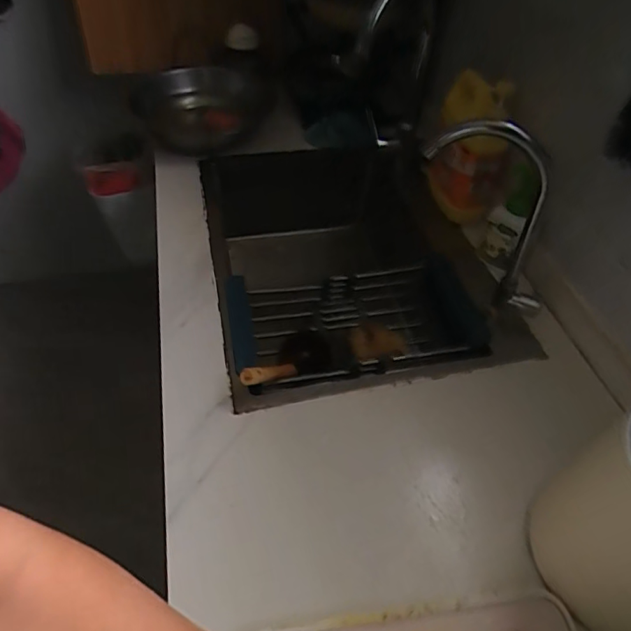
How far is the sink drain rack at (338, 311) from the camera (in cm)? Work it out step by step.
Endpoints: (232, 353), (484, 314)
Real size ≈ 39.9 cm
Size in pixels = sqrt((484 - 232)^2 + (353 - 314)^2) = 255 px
Focal length ≈ 490 px
Distance from the camera = focal length * real size / size in pixels = 490 * 39.9 / 255 = 76.7 cm
